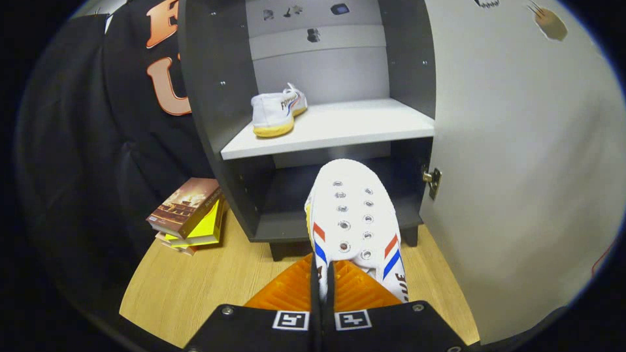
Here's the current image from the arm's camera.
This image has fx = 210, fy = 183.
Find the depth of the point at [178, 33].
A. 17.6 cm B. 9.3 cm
A.

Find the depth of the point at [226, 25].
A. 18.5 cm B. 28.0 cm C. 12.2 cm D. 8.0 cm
B.

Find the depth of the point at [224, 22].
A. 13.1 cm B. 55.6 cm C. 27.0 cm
C.

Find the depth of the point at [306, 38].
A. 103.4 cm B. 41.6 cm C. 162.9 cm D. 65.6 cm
B.

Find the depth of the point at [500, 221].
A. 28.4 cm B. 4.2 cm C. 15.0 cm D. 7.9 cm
C.

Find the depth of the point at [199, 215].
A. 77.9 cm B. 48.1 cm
B.

